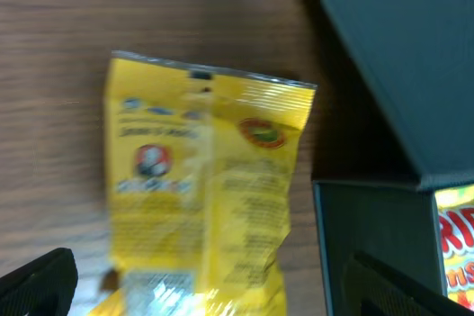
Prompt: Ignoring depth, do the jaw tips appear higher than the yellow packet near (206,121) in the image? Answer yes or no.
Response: no

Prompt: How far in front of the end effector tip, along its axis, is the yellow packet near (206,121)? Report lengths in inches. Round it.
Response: around 3in

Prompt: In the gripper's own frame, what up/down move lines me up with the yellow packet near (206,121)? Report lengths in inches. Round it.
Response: up by 1in

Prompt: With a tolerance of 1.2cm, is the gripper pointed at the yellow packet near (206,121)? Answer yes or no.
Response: no

